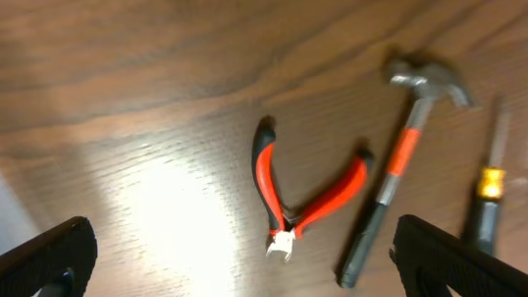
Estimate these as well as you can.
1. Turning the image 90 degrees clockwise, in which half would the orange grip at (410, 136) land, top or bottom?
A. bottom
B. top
A
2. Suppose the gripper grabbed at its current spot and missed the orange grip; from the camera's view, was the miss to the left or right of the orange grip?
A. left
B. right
A
